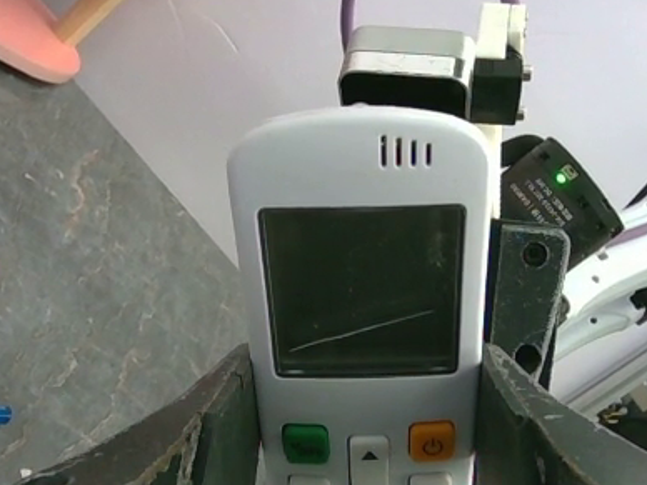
Input: the depth at the spot at x=391, y=212? Answer in a sentence.
Output: It's about 4.6 inches away.
Input: Which has the lower depth value, the spot at x=536, y=49 or the spot at x=359, y=327? Answer in a sentence.
Output: The spot at x=359, y=327 is nearer the lens.
Input: Estimate the extra distance from the camera to the spot at x=207, y=194 compared with the spot at x=314, y=210. Tell me briefly.
Output: Approximately 28.3 inches.
Input: Where along the depth axis is the spot at x=177, y=414, counting from the camera? Answer in a sentence.
Output: The depth is 4.0 inches.
Input: distance between the spot at x=359, y=327 and the spot at x=314, y=210? Answer in a sentence.
Output: It's about 1.0 inches.
Input: Is the separation between the spot at x=551, y=67 and the camera under 57 inches?
Output: yes
